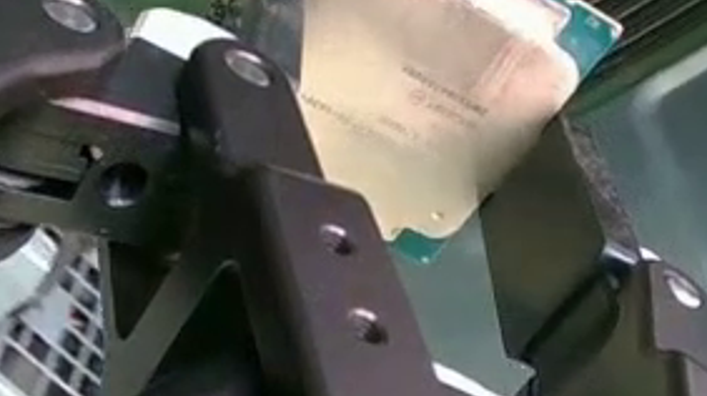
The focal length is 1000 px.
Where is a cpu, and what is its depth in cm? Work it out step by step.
Pixel: (439, 66)
Opposite edges: (300, 4), (526, 144)
Apparent span = sqrt((526 - 300)^2 + (144 - 4)^2) = 266 px
Actual span: about 4.1 cm
Distance = focal length * actual span / apparent span = 1000 * 4.1 / 266 = 15.4 cm
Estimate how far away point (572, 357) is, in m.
0.123
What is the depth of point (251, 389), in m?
0.076
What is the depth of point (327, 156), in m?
0.153
